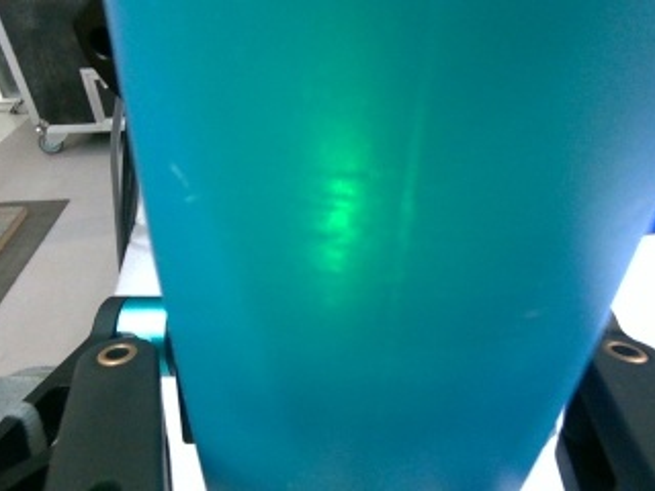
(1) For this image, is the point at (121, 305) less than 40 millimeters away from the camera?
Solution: nope
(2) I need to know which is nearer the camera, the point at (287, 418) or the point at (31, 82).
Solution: the point at (287, 418)
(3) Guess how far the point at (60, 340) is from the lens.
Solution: about 1053 millimeters
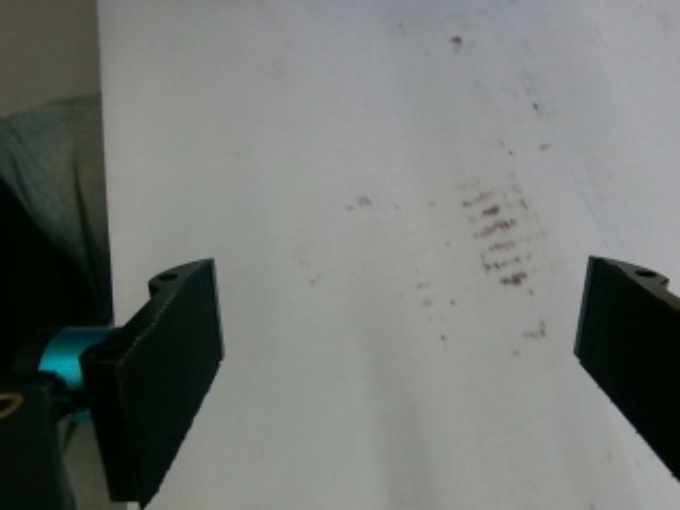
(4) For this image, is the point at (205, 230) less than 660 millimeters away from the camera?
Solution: yep
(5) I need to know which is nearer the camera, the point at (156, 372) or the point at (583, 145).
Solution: the point at (156, 372)
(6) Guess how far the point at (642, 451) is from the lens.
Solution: about 240 millimeters
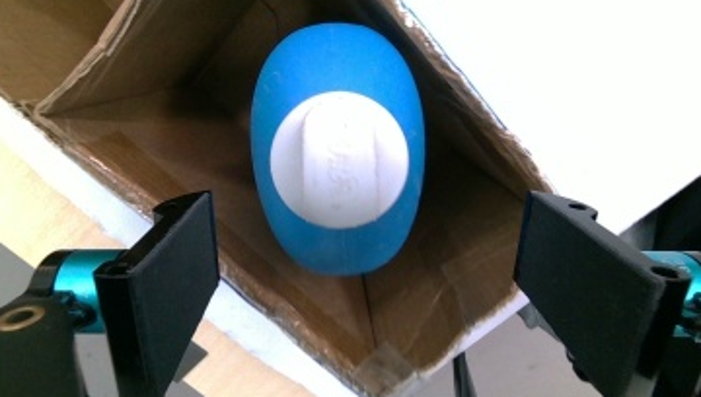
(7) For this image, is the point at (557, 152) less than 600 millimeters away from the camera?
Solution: yep
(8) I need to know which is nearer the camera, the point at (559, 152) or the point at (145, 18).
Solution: the point at (145, 18)
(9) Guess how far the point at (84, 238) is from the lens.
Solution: about 309 millimeters
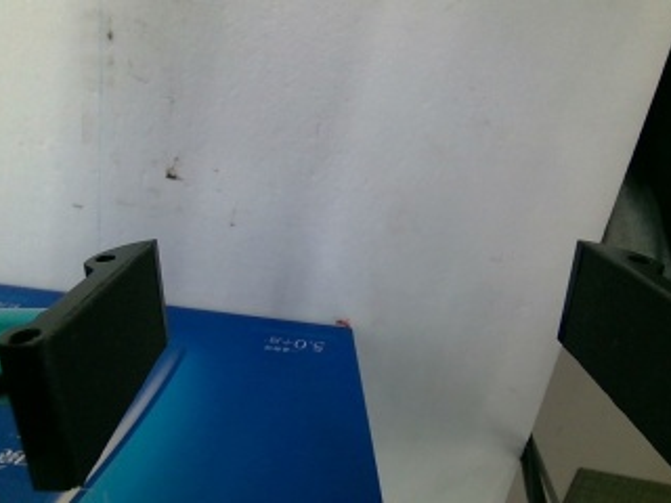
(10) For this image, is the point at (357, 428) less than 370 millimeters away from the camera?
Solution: yep
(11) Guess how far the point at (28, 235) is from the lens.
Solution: about 260 millimeters
